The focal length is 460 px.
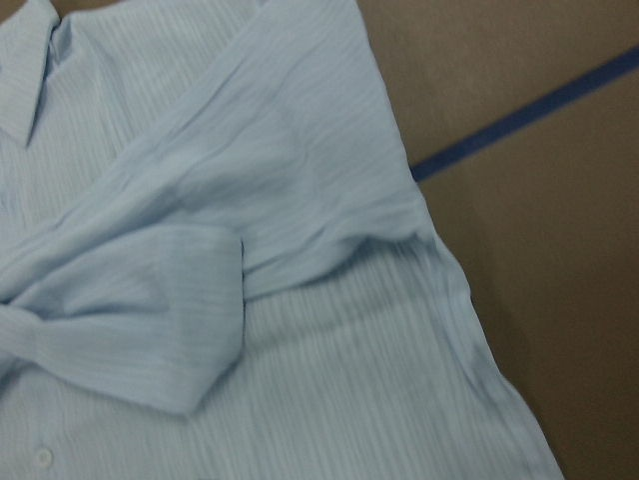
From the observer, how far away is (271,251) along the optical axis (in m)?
0.257

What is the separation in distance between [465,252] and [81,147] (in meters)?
0.269

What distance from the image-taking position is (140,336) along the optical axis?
27.3 cm

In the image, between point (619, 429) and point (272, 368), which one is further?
point (272, 368)

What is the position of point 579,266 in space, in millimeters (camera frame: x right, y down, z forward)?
(117, 13, 208)

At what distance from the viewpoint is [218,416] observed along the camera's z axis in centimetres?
25.3

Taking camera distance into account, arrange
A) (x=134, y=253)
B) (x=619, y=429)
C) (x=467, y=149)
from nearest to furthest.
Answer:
(x=619, y=429) → (x=467, y=149) → (x=134, y=253)

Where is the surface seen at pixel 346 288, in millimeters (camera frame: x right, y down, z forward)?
(14, 26, 240)

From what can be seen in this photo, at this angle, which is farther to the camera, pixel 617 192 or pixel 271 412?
pixel 271 412

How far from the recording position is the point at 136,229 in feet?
0.939

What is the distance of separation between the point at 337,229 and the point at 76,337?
0.177m

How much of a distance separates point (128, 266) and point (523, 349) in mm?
221

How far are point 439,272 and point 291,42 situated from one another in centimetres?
15.8

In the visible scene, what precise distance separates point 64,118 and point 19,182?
59 millimetres

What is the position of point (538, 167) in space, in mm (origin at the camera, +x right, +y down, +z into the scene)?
(104, -34, 220)

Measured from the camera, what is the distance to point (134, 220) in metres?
0.284

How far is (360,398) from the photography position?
0.229 meters

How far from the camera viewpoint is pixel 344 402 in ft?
0.759

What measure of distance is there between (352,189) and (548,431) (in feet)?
0.466

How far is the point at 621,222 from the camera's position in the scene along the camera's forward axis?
0.205 meters

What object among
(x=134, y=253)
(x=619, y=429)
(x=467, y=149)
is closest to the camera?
(x=619, y=429)

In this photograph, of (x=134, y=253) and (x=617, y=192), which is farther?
(x=134, y=253)

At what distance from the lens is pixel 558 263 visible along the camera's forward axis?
0.211m
